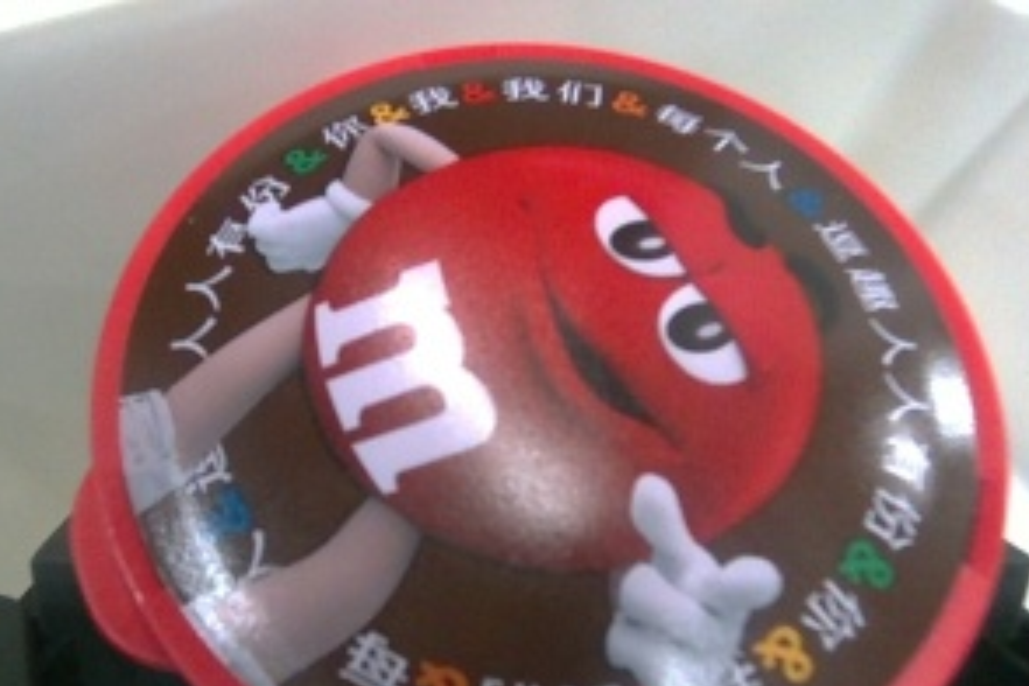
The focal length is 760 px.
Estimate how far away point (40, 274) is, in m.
0.081
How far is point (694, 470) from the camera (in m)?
0.046
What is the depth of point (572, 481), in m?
0.046
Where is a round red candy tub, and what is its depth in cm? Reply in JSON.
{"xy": [558, 435], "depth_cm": 4.7}
